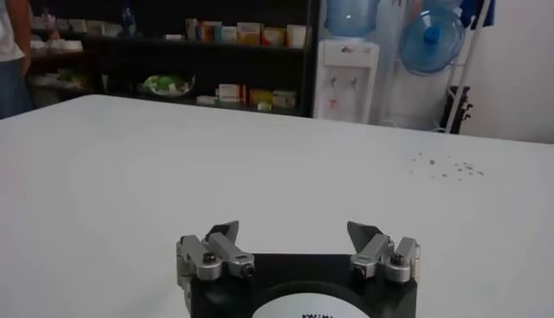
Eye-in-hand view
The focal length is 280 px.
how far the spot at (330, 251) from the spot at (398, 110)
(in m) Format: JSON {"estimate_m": 1.71}
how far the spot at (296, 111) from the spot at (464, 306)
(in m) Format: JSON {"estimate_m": 1.60}
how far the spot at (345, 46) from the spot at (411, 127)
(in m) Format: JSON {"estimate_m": 0.76}
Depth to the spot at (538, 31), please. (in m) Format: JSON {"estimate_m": 1.49}
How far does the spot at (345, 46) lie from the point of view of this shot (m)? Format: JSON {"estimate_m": 1.38}
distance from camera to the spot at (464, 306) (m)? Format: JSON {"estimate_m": 0.24}
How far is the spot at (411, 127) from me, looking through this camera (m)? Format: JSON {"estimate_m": 1.81}
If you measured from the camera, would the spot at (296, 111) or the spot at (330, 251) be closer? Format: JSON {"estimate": "spot at (330, 251)"}
